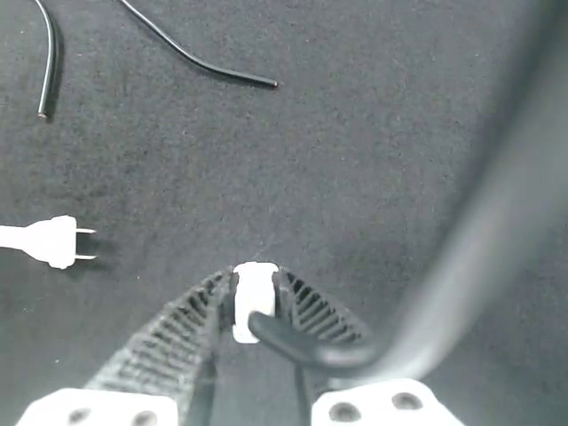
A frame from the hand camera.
depth of pixel (171, 293) relative to the small corded plug at (255, 297), how much more
Reply in plain English.
Answer:
Roughly 3.1 inches.
Give the depth of pixel (49, 241) relative to the camera. Reply in plain English.
Answer:
It's roughly 7.6 inches from the lens.
Is pixel (225, 124) less than 6 inches away from where the picture was taken?
Answer:
no
Camera-to-pixel (323, 36) range? Reply in plain English.
Answer:
Pixel (323, 36) sits about 8.8 inches away.
How far is pixel (66, 104) from where the picture was taken? Reply in plain English.
Answer:
Pixel (66, 104) sits about 8.3 inches away.
